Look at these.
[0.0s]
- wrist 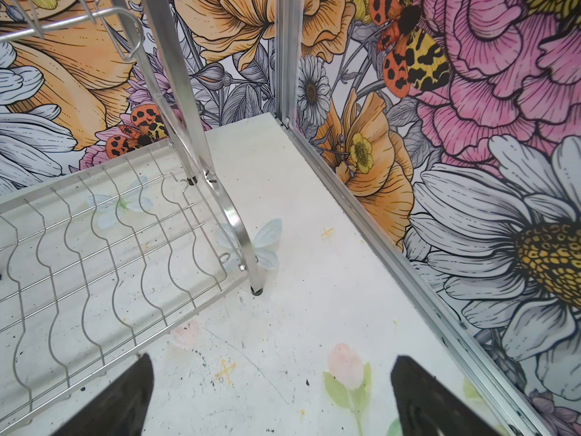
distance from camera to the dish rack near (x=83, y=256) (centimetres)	34.5
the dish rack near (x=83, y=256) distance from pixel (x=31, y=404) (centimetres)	17.6
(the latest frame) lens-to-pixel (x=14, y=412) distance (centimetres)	23.8
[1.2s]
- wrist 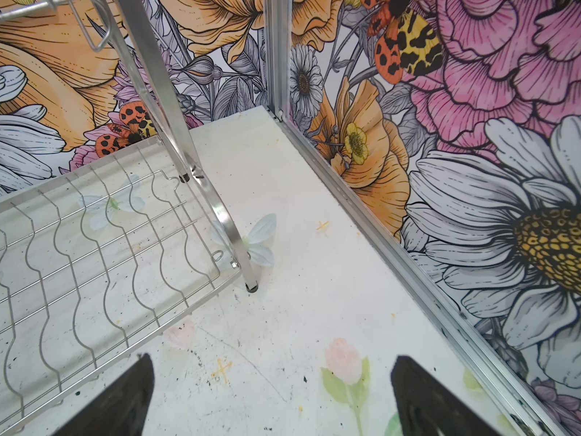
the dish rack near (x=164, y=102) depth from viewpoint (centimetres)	17.0
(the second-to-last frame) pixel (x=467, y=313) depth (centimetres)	35.4
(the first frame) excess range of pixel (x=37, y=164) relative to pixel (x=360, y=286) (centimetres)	6.7
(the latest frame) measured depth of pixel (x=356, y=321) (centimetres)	30.8
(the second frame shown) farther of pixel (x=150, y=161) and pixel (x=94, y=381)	pixel (x=150, y=161)
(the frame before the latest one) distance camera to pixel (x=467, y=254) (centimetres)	32.8
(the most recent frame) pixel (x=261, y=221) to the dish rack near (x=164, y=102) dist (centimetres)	23.3
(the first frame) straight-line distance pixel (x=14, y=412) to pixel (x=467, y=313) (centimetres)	57.0
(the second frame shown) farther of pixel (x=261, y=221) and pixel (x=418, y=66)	pixel (x=261, y=221)
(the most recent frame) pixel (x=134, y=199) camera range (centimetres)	40.0
